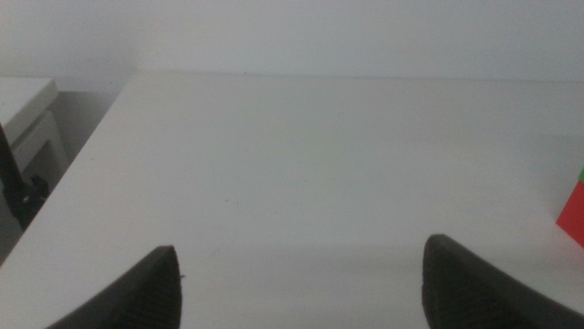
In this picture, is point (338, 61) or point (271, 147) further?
point (338, 61)

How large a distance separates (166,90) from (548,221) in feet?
1.581

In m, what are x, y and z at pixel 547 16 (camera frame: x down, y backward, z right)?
(-0.212, -0.589, 0.356)

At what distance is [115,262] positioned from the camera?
31.9cm

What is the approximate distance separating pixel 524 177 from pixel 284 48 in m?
0.363

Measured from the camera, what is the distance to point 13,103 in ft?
1.721

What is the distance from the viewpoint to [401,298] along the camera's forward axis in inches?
11.73

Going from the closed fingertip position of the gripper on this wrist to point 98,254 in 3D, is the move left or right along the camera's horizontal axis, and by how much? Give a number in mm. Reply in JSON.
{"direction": "left", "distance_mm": 159}

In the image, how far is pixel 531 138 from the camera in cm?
49.2

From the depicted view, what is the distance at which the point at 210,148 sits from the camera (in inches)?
17.99

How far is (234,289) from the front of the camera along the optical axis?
11.85 inches

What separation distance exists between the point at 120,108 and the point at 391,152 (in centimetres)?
34.2

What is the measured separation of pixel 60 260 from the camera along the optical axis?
1.050ft

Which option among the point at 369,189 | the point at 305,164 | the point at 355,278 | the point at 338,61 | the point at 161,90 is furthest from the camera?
the point at 338,61

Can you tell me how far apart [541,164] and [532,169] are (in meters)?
0.020

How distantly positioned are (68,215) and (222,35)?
1.125 feet

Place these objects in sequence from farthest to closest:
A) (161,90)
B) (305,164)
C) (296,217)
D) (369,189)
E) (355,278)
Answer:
(161,90) → (305,164) → (369,189) → (296,217) → (355,278)

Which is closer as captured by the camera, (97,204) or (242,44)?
(97,204)

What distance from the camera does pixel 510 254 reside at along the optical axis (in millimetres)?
335

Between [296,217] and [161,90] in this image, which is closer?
[296,217]

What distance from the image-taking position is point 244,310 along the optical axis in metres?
0.287

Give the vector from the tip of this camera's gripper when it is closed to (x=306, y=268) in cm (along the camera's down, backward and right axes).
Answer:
(5.0, -20.0, 0.4)

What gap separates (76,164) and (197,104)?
0.171 m

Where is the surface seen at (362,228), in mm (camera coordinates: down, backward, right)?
(54, -356, 57)

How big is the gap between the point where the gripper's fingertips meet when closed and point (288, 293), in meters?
0.191

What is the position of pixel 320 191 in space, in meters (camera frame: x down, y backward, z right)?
(0.024, -0.399, 0.023)

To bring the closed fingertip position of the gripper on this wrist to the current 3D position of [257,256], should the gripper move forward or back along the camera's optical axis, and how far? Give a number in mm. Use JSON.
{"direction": "forward", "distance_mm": 209}
